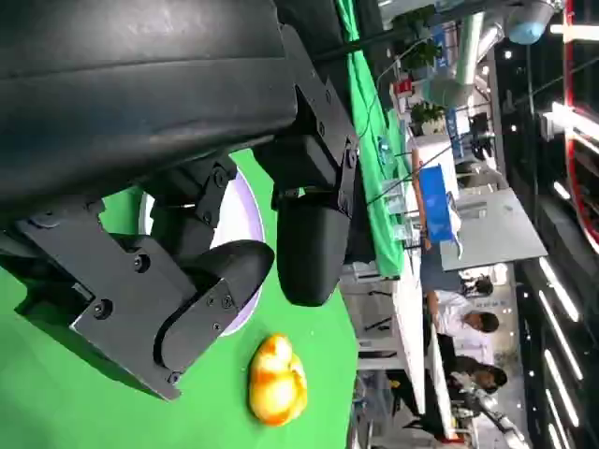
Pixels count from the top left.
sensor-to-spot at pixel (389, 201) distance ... 1070 mm
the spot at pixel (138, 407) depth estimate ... 271 mm
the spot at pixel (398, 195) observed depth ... 1066 mm
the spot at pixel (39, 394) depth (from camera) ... 212 mm
